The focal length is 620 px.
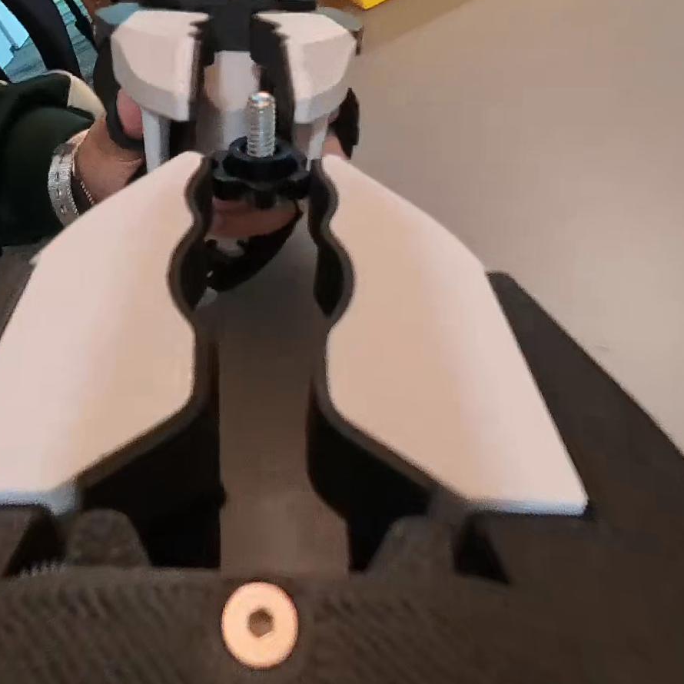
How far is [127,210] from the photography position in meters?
0.101

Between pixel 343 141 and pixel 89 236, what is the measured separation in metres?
0.163

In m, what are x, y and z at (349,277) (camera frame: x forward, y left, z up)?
(0.095, -0.001, 0.011)

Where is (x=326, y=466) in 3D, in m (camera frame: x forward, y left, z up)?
(0.081, 0.003, -0.014)

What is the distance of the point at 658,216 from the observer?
0.240 meters

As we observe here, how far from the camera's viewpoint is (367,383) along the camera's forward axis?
0.081 meters

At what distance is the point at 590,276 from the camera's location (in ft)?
0.763

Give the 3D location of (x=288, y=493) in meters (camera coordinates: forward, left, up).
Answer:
(0.220, 0.020, -0.046)

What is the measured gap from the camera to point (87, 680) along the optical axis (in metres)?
0.052

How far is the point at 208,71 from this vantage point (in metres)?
0.215

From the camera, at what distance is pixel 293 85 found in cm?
13.7

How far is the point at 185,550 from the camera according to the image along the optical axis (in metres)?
0.220

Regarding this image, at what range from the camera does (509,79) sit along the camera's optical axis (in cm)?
33.1
